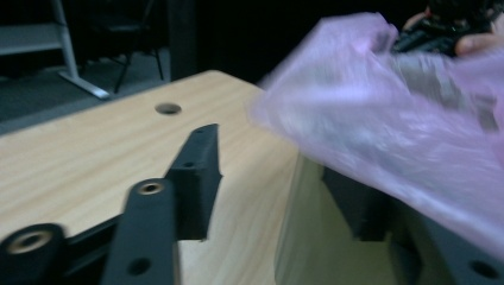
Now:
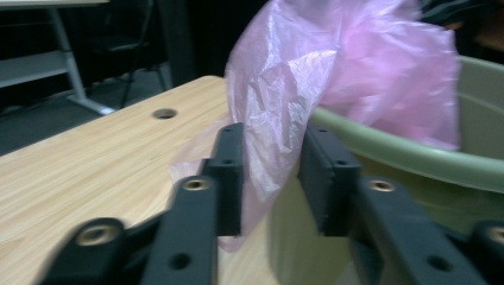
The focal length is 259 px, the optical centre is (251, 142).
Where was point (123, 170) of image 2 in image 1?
[122, 169]
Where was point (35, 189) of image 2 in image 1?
[25, 183]
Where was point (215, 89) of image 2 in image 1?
[222, 87]
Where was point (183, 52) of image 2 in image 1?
[186, 41]
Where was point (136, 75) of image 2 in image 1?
[133, 58]
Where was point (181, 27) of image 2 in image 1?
[186, 15]
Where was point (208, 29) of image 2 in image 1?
[214, 20]
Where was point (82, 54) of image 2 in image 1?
[79, 30]
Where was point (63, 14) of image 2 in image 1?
out of view
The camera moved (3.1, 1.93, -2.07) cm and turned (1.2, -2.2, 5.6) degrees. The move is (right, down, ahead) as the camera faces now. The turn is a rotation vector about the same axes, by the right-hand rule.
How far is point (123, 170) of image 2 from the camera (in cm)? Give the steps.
Match in image 1: (122, 169)
Lens distortion: small
With the camera's turn undone = (122, 169) rotated by (-1.2, 2.2, -5.6) degrees = (137, 186)
Shift in y = 186 - 170 = 16 px
Pixels from centre = 186 - 142 = 44 px
Depth = (focal length · move down - pixels from centre · move ahead) / shift = (259 · 1.93 - 44 · (-2.07)) / 16 = (499.87 - (-91.08)) / 16 = 590.95 / 16 = 36.9 cm
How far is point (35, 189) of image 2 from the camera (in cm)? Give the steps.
Match in image 1: (25, 183)
Lens distortion: small
With the camera's turn undone = (25, 183) rotated by (-1.2, 2.2, -5.6) degrees = (46, 208)
Shift in y = 208 - 189 = 19 px
Pixels from centre = 208 - 142 = 66 px
Depth = (focal length · move down - pixels from centre · move ahead) / shift = (259 · 1.93 - 66 · (-2.07)) / 19 = (499.87 - (-136.62)) / 19 = 636.49 / 19 = 33.5 cm
